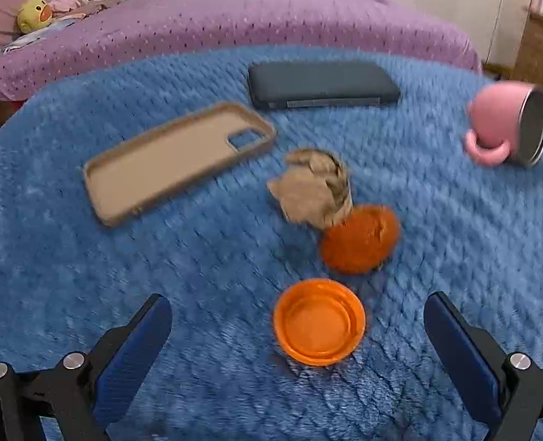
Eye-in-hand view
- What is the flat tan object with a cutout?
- a phone case
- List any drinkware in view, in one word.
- mug
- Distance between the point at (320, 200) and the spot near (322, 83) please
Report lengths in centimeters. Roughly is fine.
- 18 centimeters
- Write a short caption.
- A gripper reaches toward small items scattered on a blue blanket.
